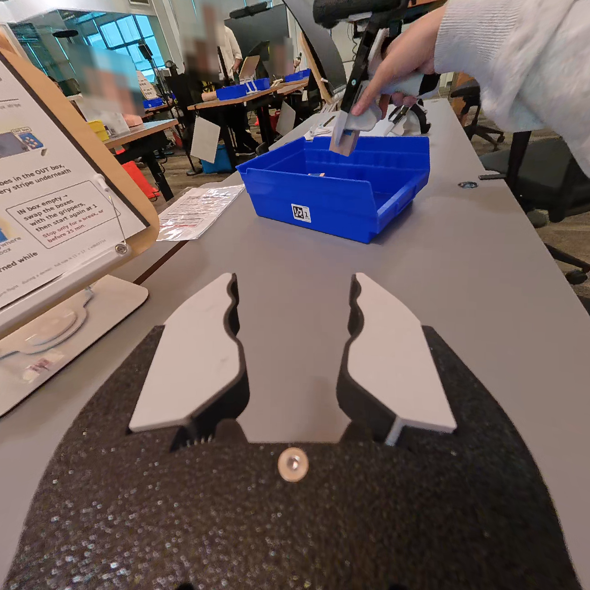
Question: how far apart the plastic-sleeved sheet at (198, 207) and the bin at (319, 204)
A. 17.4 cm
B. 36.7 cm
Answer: B

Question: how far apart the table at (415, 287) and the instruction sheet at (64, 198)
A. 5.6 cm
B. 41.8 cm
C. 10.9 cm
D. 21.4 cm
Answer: B

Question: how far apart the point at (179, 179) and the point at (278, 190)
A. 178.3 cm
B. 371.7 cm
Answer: B

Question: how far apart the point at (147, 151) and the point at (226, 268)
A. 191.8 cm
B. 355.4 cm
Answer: A

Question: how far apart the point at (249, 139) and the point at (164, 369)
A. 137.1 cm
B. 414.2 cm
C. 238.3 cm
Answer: B

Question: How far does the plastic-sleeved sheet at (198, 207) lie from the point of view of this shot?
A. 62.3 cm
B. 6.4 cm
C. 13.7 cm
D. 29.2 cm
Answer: A

